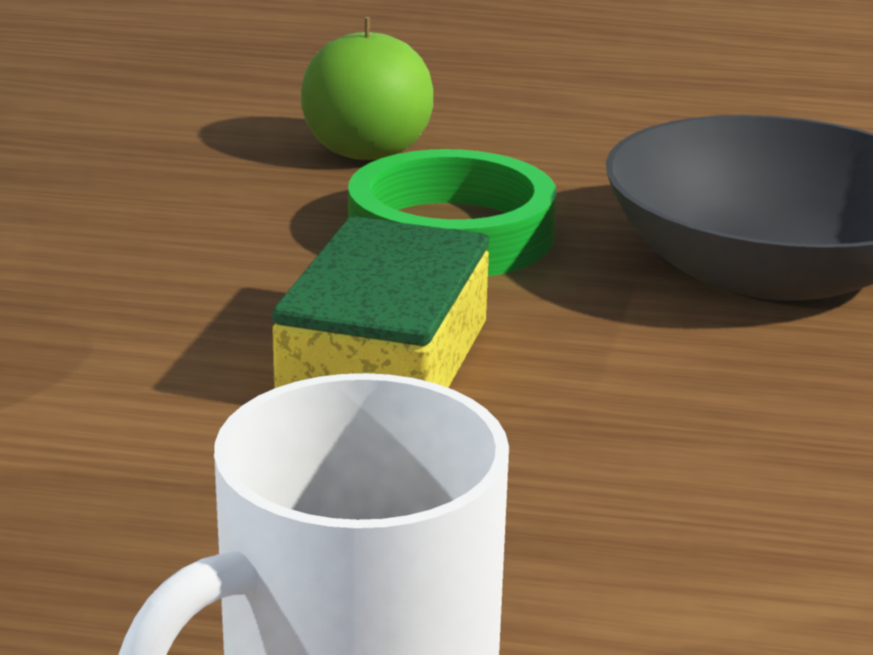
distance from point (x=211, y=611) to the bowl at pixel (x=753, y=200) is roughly 382 mm
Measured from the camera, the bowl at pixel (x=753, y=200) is 778 mm away.
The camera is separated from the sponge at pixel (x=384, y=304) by 605 mm.
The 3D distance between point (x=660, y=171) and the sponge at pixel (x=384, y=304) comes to 214 mm.
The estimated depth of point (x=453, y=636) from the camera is 376 mm.
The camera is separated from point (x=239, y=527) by 368 mm.
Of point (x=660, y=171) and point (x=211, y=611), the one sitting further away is point (x=660, y=171).
